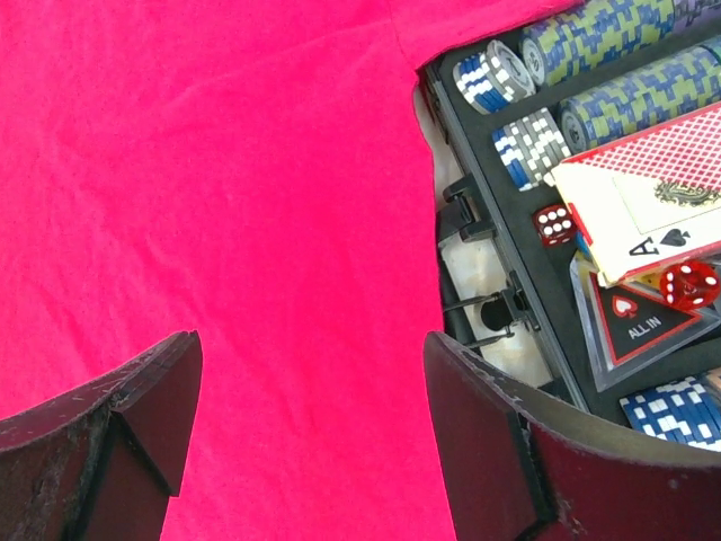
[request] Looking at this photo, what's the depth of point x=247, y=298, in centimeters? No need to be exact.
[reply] 35
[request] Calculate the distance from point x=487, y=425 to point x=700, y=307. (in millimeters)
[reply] 201
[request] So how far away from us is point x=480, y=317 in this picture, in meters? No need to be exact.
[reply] 0.30
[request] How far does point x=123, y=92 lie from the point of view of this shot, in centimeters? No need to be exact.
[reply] 41
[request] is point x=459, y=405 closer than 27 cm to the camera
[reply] Yes.
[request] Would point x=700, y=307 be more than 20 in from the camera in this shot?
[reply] No.
